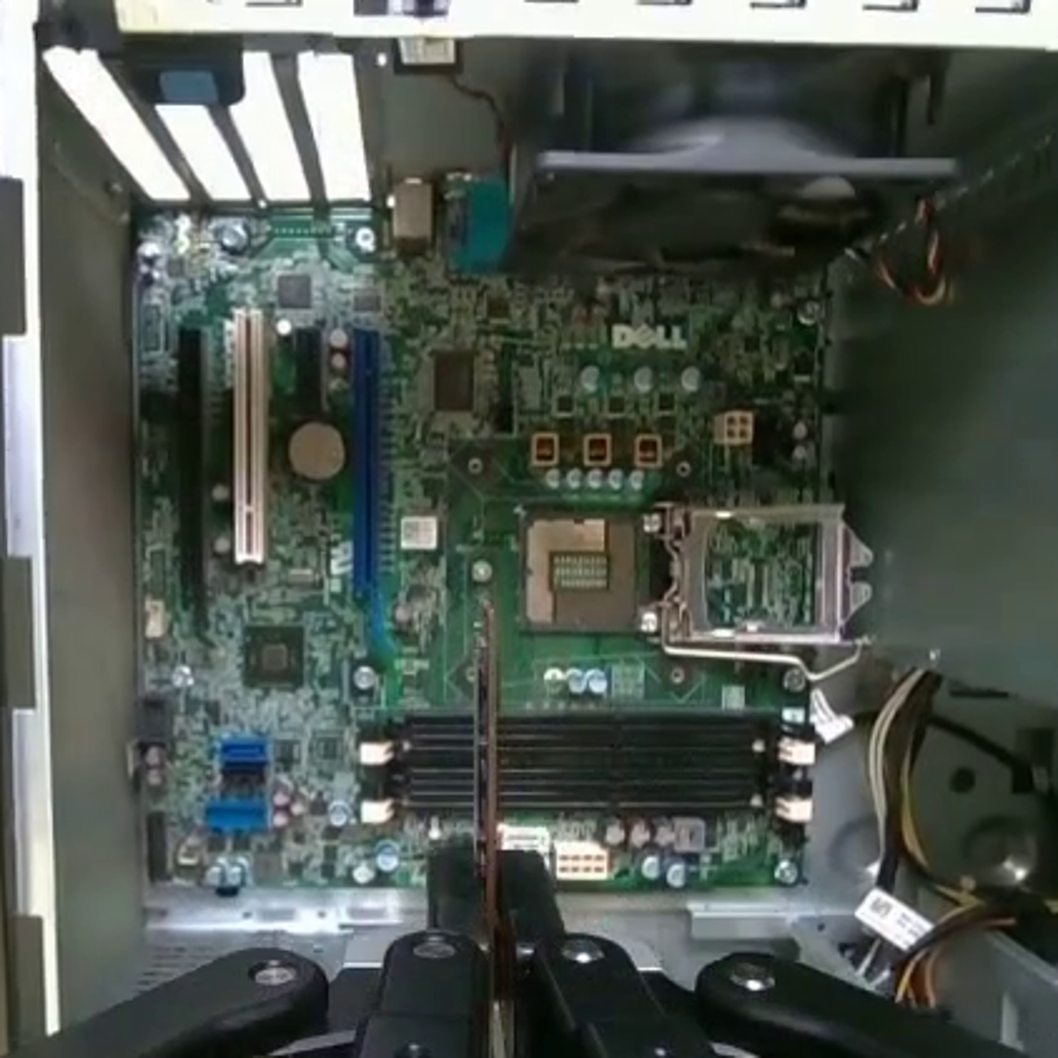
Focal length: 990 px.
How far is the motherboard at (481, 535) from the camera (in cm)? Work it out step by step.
True span ≈ 24.3 cm
Edge pixels: (140, 537), (842, 533)
Span in pixels = sqrt((842 - 140)^2 + (537 - 533)^2) = 702 px
Distance from the camera = focal length * true span / span in pixels = 990 * 24.3 / 702 = 34.3 cm
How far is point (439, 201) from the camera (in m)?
0.329
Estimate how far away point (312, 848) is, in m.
0.366
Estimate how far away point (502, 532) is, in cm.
35.5
